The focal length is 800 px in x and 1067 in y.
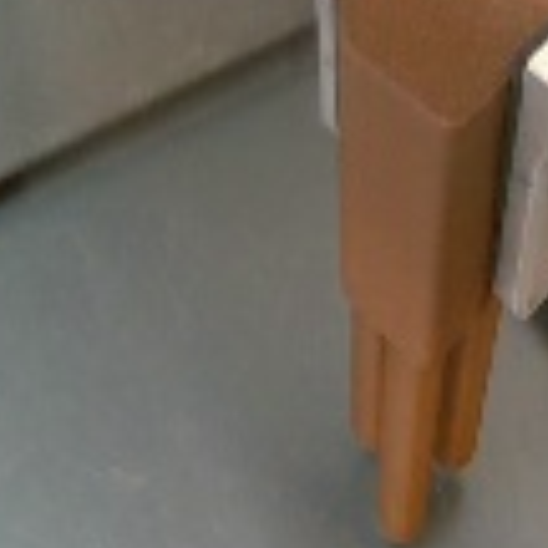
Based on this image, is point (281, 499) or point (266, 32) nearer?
point (281, 499)

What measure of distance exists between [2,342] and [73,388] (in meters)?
0.024

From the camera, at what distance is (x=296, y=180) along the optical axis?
0.841 ft

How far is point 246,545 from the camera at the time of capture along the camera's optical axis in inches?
7.68

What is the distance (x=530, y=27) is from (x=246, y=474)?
120mm

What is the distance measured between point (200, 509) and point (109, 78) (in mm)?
113

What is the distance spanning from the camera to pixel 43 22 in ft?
0.833

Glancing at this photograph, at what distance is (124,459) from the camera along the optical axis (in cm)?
21.0

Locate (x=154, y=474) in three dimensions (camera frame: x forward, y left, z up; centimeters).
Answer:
(20.7, 3.0, -3.8)

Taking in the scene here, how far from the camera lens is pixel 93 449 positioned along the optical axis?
0.695 ft

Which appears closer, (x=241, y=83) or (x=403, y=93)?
(x=403, y=93)

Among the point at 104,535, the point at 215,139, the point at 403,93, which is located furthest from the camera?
the point at 215,139

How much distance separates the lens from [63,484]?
0.207m

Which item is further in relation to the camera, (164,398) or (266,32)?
(266,32)

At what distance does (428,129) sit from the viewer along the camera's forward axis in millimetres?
109

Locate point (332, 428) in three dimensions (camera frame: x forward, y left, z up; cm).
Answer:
(21.0, -1.6, -3.1)

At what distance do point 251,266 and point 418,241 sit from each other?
122mm

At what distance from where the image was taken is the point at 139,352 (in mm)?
226

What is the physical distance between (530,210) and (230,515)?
109mm

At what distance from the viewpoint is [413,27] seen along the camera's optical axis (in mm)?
117

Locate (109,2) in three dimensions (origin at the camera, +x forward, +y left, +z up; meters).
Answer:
(0.260, 0.050, 0.063)

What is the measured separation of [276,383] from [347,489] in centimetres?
3.2

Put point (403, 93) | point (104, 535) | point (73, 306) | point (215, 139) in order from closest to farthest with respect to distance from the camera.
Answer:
point (403, 93)
point (104, 535)
point (73, 306)
point (215, 139)
